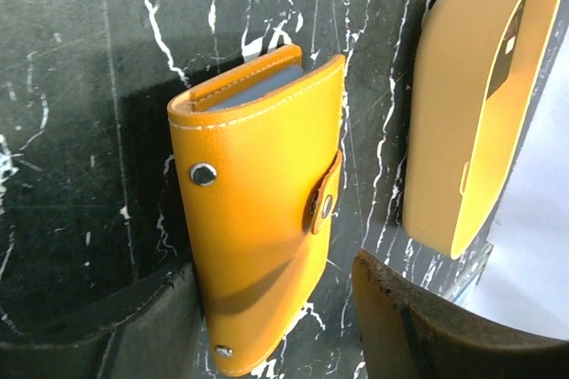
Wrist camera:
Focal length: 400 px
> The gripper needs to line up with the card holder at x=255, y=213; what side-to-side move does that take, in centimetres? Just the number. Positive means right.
-0.6
